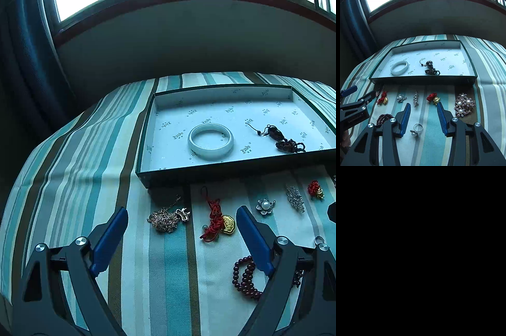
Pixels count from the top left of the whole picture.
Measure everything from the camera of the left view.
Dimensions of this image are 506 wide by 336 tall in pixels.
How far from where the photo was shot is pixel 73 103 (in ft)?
2.35

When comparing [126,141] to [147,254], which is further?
[126,141]

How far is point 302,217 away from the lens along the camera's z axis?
0.424 ft

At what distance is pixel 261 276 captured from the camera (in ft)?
0.36

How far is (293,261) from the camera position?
0.05m

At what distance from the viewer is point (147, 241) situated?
0.16m

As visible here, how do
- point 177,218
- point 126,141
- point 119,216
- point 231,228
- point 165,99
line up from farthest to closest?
point 165,99 > point 126,141 > point 177,218 > point 231,228 > point 119,216

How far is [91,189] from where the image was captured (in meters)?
0.23

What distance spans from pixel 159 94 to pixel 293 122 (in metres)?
0.28

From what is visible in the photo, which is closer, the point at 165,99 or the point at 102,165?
the point at 102,165

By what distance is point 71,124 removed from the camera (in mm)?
458

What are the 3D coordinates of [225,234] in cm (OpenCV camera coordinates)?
(5.9, 7.0, 14.8)

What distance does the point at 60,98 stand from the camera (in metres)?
0.61

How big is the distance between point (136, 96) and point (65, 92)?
51.4 cm

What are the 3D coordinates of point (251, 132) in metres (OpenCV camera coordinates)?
(0.135, -0.058, 0.229)

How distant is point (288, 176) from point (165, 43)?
0.73m

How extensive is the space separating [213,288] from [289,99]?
40.5 centimetres
